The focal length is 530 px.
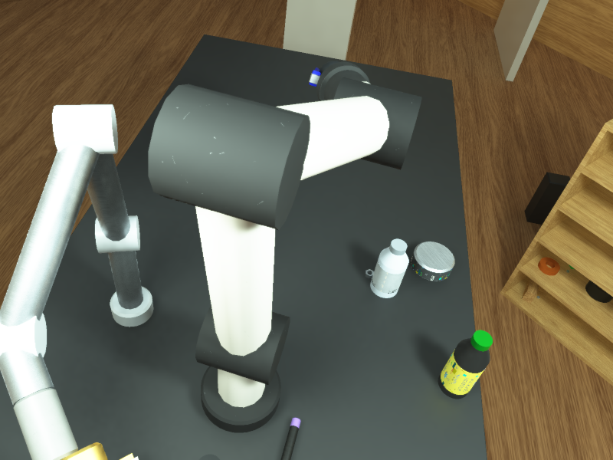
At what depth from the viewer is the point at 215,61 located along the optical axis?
1.58 meters

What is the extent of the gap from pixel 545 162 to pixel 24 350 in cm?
263.2

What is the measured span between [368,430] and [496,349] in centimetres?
115.0

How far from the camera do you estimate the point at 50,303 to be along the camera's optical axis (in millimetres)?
930

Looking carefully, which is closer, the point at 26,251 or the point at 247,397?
the point at 26,251

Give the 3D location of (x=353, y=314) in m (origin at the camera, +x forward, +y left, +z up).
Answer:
(0.992, -0.089, -0.159)

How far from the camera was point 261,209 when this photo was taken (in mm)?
400

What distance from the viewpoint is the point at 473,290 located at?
2.01 m

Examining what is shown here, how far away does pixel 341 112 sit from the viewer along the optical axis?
54.5 cm

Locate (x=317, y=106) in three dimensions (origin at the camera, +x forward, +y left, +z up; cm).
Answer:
(52.1, -1.1, 12.1)

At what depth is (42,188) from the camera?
2.12 meters

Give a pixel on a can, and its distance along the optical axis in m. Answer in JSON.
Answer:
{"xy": [432, 261], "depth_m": 1.066}

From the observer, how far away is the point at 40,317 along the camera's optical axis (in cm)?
58.4

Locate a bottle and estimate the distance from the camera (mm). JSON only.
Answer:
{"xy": [390, 269], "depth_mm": 971}

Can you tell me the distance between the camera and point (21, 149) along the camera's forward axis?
2268 mm

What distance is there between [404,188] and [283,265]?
397 millimetres

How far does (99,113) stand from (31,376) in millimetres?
285

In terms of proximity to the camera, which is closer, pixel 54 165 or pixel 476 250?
pixel 54 165

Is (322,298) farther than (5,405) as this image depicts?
Yes
